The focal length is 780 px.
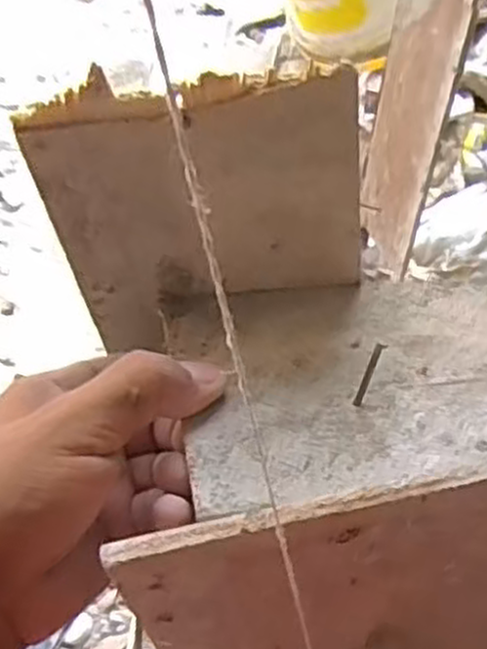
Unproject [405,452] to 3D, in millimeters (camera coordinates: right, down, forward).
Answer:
(60, 47, 283)

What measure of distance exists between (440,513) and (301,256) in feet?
0.446

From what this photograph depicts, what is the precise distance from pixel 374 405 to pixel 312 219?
8.3 cm

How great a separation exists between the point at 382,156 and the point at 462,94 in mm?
211

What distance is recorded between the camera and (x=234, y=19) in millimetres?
1763

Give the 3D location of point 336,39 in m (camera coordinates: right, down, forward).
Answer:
(0.157, -0.442, 1.348)

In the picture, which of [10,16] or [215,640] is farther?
[10,16]

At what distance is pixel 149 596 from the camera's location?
266 millimetres

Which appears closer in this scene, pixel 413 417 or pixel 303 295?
pixel 413 417

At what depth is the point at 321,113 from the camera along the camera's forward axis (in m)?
0.301

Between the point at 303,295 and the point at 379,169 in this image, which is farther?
the point at 379,169

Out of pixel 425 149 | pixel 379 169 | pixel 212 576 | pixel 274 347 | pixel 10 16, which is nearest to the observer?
pixel 212 576

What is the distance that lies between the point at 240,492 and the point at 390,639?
131 millimetres

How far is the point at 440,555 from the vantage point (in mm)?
283

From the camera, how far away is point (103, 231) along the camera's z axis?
32.4 centimetres

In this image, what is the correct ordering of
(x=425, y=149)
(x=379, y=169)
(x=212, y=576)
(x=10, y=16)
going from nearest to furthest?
(x=212, y=576)
(x=425, y=149)
(x=379, y=169)
(x=10, y=16)

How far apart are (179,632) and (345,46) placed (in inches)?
47.42

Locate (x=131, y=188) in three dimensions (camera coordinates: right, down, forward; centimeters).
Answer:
(-3.9, -4.7, 31.3)

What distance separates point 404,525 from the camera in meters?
0.259

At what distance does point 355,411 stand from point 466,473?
0.062 metres

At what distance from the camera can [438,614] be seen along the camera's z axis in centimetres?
32.3

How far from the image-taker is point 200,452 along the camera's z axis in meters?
0.283

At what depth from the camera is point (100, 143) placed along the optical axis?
0.299 meters
